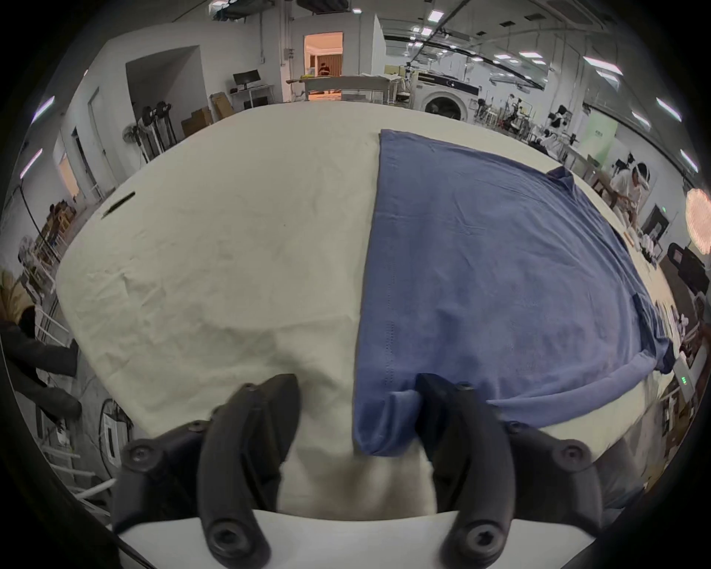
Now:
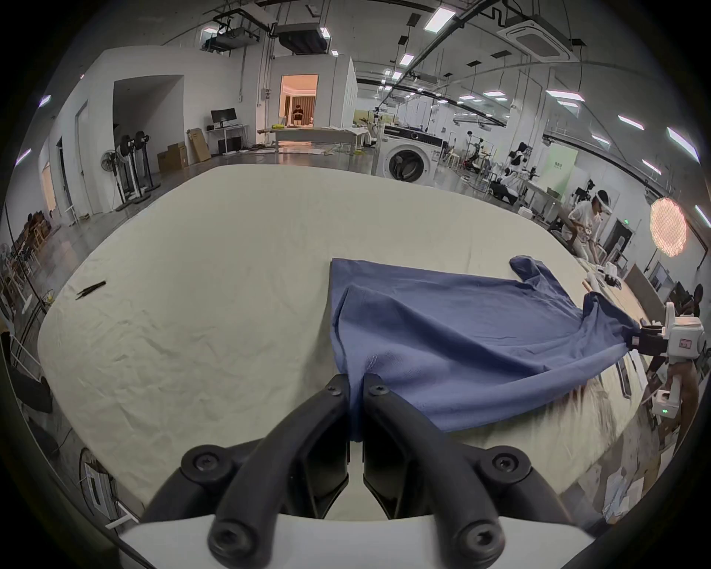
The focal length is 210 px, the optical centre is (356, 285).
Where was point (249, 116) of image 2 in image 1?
[273, 76]
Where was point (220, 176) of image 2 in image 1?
[249, 116]
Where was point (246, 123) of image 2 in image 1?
[270, 83]
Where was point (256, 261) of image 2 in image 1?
[297, 147]
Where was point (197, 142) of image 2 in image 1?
[222, 105]
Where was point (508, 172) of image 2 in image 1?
[547, 134]
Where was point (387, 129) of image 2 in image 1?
[421, 76]
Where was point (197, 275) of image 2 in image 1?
[233, 162]
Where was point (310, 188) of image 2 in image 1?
[347, 111]
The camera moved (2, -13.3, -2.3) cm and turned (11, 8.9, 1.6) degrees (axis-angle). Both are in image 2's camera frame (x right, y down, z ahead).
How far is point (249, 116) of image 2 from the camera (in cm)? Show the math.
In image 1: (273, 76)
Lens distortion: too large to triangulate
Depth by eye ~ 415.8 cm
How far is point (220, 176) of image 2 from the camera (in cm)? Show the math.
In image 1: (249, 116)
Lens distortion: too large to triangulate
Depth by eye ~ 71.3 cm
